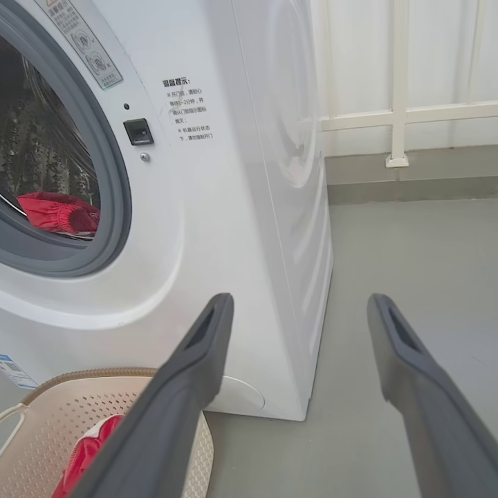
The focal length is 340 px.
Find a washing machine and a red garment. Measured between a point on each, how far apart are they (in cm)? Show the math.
Washing machine: at (131, 106), depth ≈ 27.0 cm
Red garment: at (57, 211), depth ≈ 43.8 cm
Offset in the image plane ≈ 18.9 cm
Depth offset = 43.8 − 27.0 = 16.8 cm
Distance = √(offset in the image plane² + depth offset²) = √(18.9² + 16.8²) = 25.3 cm
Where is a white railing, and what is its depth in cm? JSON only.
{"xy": [423, 115], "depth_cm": 90.8}
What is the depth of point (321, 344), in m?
0.600
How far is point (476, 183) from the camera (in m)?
0.881
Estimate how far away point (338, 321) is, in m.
0.640
